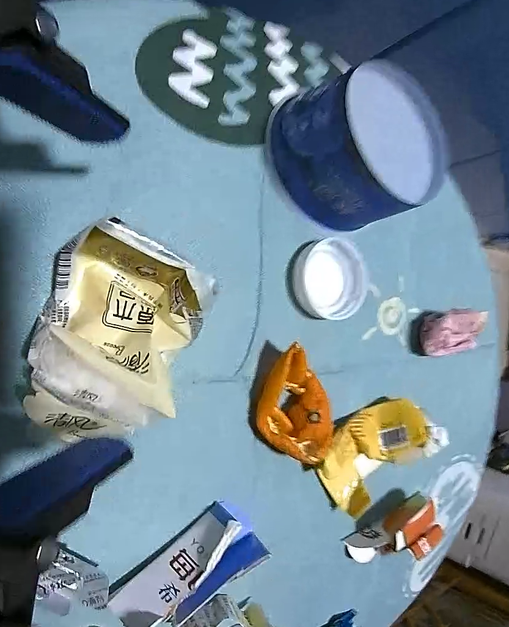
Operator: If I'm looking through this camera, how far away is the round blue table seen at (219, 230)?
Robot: Looks like 16.4 centimetres.
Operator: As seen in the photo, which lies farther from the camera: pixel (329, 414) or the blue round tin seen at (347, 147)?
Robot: I think pixel (329, 414).
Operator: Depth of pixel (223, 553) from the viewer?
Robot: It's roughly 16.2 centimetres from the lens.
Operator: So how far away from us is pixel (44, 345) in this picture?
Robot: Its depth is about 11.6 centimetres.
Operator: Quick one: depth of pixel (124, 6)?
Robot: It's about 13.3 centimetres away.
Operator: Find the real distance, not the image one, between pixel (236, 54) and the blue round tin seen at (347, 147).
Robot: The distance is about 8.4 centimetres.
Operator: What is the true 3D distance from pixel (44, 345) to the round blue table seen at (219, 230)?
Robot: Estimated: 8.9 centimetres.
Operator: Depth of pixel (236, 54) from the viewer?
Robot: About 16.2 centimetres from the camera.
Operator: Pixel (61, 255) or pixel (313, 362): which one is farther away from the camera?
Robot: That's pixel (313, 362).
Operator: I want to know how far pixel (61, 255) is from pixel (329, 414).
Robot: My estimate is 14.0 centimetres.
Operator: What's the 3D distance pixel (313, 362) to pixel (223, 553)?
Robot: Roughly 11.0 centimetres in a straight line.
